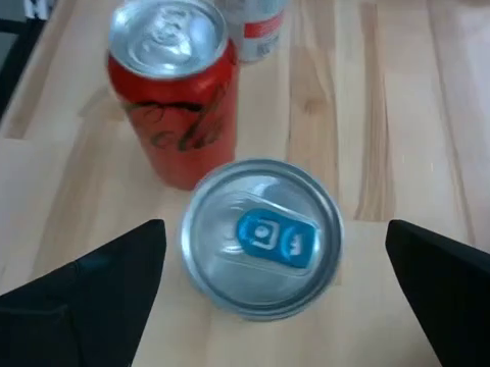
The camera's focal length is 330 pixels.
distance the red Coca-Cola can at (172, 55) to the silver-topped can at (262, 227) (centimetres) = 9
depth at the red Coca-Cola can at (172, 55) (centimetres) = 15
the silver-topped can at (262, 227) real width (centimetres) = 5
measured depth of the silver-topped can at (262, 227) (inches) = 4
